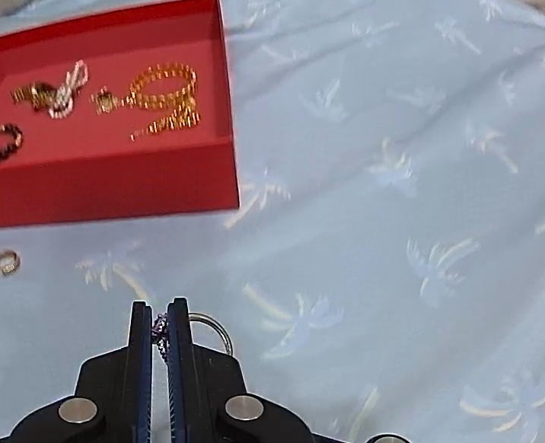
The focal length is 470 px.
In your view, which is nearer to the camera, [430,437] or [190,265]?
[430,437]

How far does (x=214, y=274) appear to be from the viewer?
0.795ft

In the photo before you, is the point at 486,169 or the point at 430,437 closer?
the point at 430,437

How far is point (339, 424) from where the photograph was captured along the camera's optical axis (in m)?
0.182

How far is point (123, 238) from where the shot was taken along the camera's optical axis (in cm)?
26.1

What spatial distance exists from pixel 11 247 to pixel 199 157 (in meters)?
0.129

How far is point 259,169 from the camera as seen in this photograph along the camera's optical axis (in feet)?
0.990

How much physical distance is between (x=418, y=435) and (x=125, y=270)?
0.556 ft

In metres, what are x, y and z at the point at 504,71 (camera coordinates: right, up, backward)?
(0.217, 0.128, -0.377)

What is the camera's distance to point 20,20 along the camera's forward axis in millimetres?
489

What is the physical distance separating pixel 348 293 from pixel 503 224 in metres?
0.111

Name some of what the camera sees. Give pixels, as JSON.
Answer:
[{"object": "silver ring", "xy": [208, 327]}]

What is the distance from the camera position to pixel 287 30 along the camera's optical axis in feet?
1.382

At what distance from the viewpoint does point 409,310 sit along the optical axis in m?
0.222

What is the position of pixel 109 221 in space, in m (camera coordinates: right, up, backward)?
(-0.097, 0.000, -0.270)

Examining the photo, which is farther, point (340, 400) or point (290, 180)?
point (290, 180)

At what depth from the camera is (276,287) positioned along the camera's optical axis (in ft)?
0.771

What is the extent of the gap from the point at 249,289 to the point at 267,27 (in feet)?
0.956
